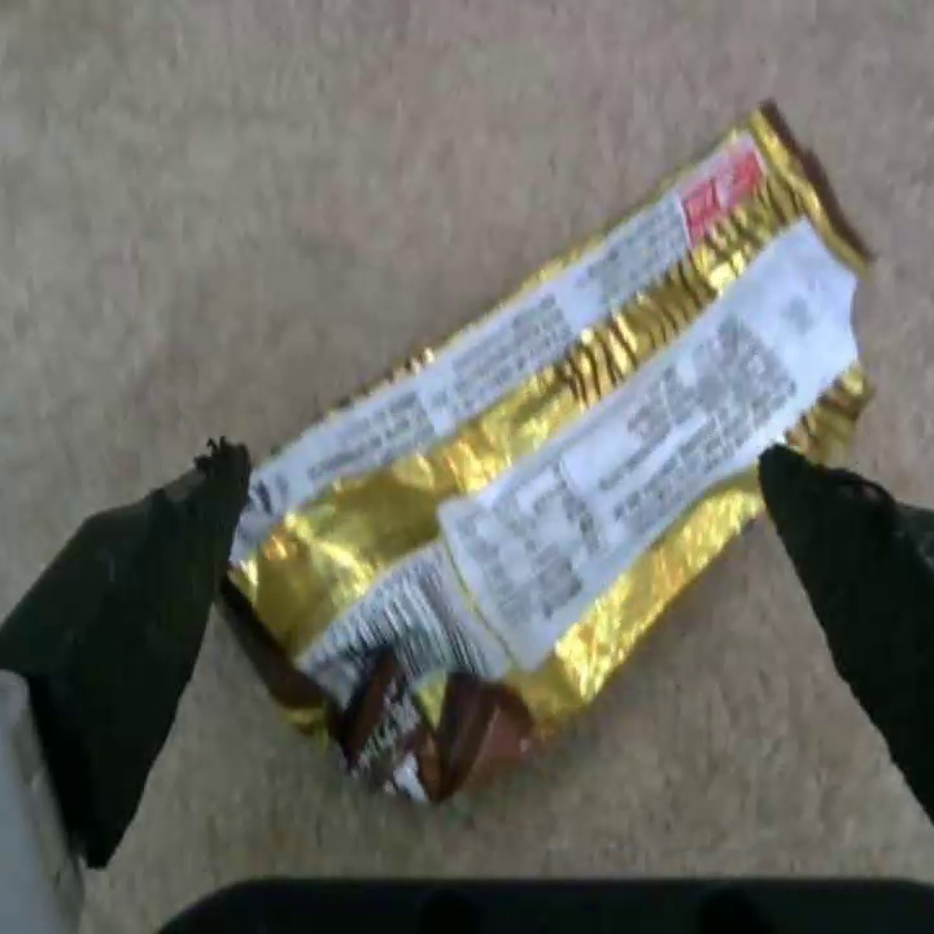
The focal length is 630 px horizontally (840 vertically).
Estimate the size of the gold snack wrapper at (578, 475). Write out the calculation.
Actual span ≈ 16.3 cm
Edge pixels: (273, 693), (856, 278)
Apparent span = √((856 − 273)² + (693 − 278)²) = 716 px
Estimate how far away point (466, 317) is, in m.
0.155
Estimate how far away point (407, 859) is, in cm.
12.9
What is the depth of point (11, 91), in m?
0.149
